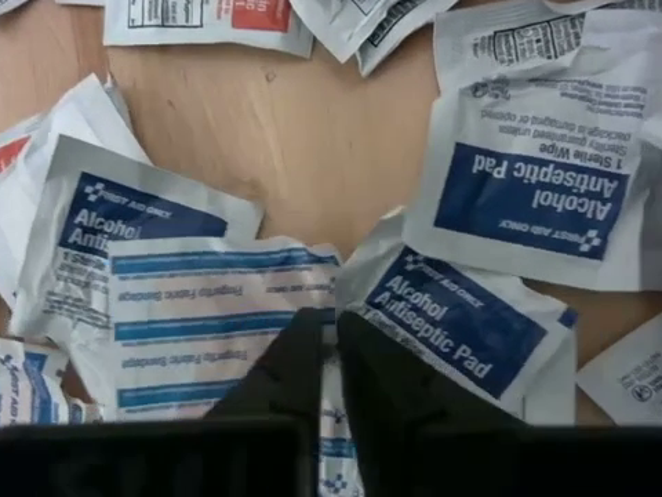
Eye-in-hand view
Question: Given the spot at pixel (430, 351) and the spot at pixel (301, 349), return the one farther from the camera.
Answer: Probably the spot at pixel (430, 351).

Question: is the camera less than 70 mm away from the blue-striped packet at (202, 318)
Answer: No.

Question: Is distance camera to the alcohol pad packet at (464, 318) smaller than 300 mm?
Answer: Yes.

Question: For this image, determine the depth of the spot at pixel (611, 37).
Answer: Estimated at 97 mm.

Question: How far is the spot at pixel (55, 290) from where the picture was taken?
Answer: It's roughly 105 mm from the lens.

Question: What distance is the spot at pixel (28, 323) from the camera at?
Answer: Estimated at 106 mm.

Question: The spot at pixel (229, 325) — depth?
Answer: About 107 mm from the camera.

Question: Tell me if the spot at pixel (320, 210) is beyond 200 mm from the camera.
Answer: No.

